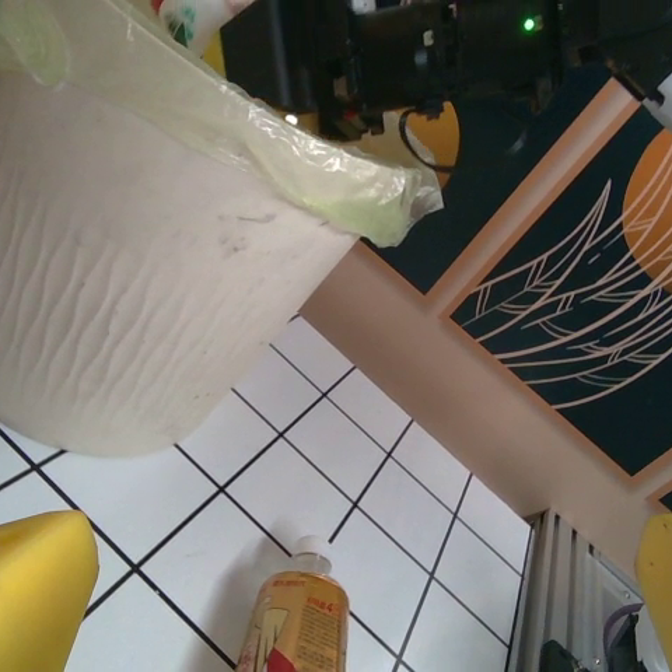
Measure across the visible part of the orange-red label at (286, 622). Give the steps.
Physical span ≈ 6.2 cm
Opposite edges: (252, 622), (346, 622)
Span in the image = 346 - 252 = 94 px
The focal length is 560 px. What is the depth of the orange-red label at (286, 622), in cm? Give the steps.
Distance = focal length × physical span / span in the image = 560 × 6.2 / 94 = 36.9 cm
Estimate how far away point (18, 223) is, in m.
0.307
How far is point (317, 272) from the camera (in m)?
0.358
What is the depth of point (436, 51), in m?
0.306
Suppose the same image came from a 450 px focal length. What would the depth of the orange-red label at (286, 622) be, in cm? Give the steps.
Distance = focal length × physical span / span in the image = 450 × 6.2 / 94 = 29.7 cm
